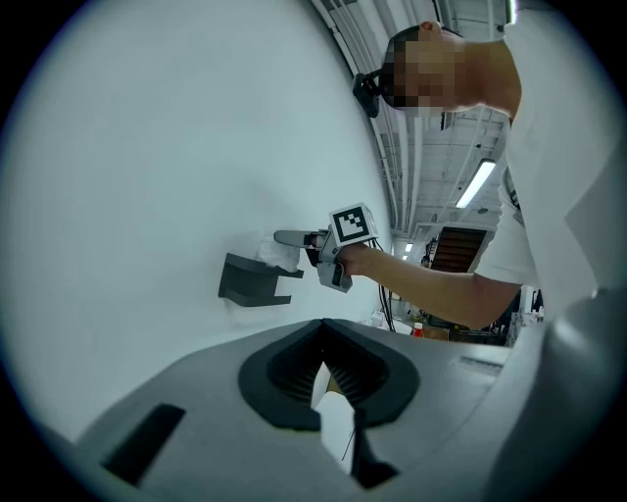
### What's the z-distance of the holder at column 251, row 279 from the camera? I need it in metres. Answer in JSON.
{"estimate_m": 0.334}

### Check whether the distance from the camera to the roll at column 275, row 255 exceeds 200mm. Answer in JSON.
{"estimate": true}

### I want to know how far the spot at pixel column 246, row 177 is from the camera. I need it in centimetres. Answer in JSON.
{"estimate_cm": 29.9}

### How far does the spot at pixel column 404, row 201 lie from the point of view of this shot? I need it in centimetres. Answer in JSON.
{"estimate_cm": 228.5}

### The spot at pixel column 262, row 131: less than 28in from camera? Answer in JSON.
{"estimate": true}

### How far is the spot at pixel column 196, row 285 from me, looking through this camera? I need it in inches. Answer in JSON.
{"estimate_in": 9.1}

